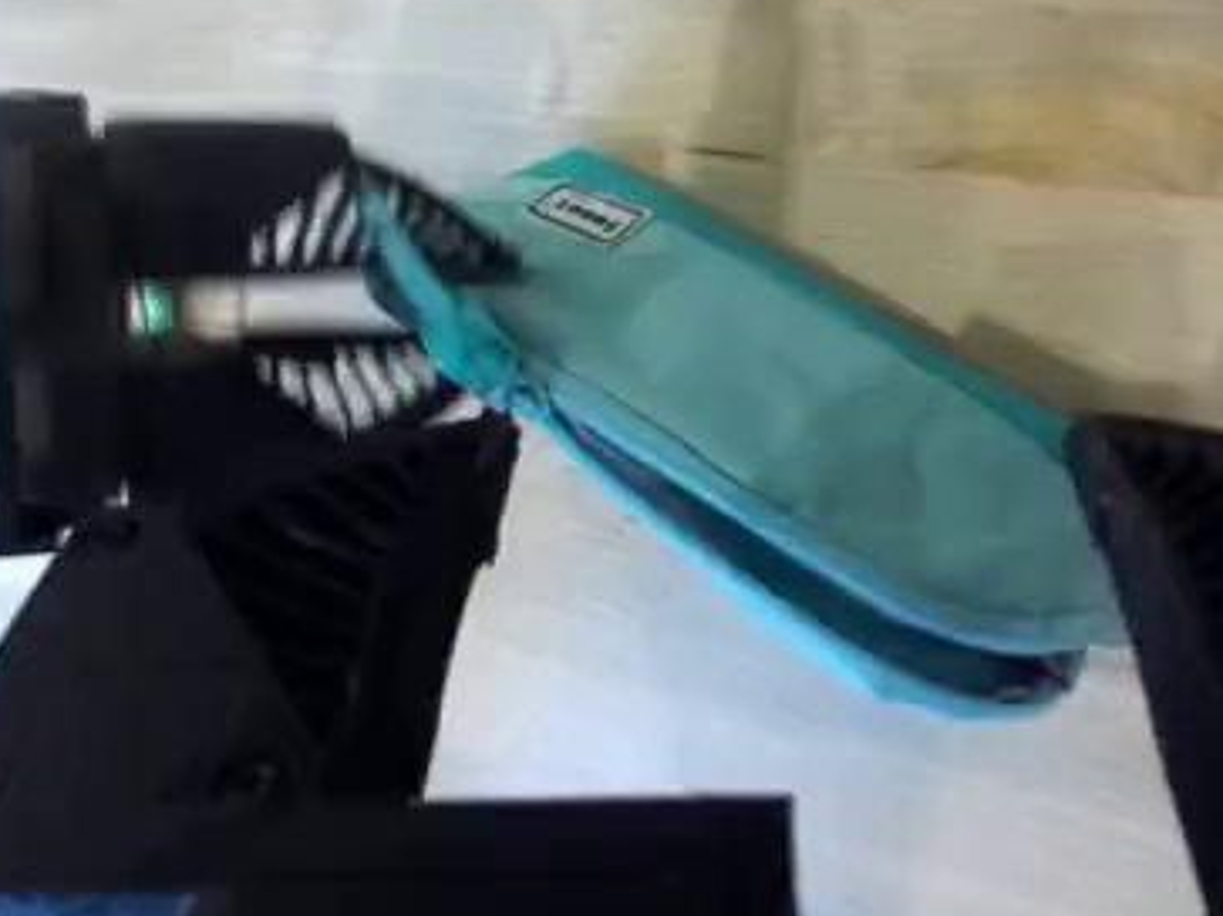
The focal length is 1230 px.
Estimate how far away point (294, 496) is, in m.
0.157
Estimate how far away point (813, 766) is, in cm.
39.3
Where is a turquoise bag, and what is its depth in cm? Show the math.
Location: (850, 473)
Edge pixels: (366, 201), (1116, 641)
Apparent size = sqrt((1116 - 366)**2 + (641 - 201)**2) = 870 px
Physical size ~ 20.9 cm
Distance = focal length * physical size / apparent size = 1230 * 20.9 / 870 = 29.5 cm
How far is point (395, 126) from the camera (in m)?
0.456
